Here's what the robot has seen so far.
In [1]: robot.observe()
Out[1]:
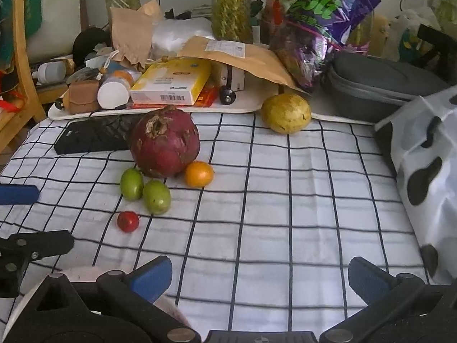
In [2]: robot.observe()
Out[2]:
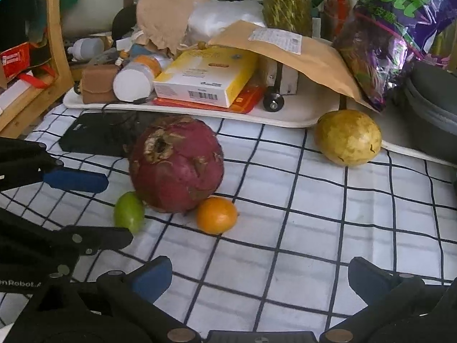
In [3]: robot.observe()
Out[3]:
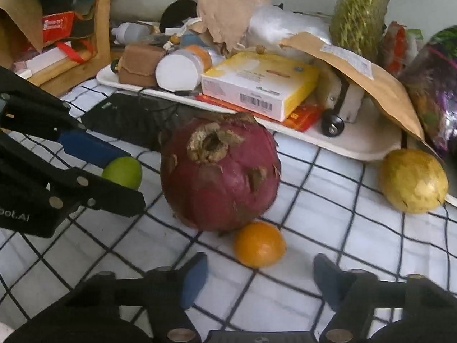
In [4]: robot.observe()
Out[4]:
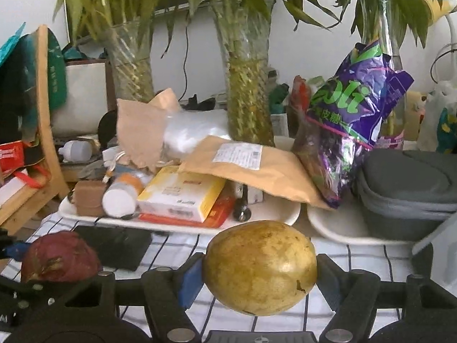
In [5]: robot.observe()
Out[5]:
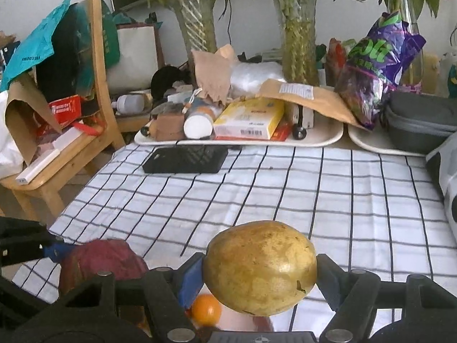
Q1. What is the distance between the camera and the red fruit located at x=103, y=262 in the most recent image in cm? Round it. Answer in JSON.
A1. {"result_cm": 15}

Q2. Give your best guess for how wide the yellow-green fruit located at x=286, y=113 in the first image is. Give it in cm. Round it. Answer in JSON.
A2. {"result_cm": 6}

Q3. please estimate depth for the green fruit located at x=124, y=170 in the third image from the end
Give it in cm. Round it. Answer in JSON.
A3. {"result_cm": 16}

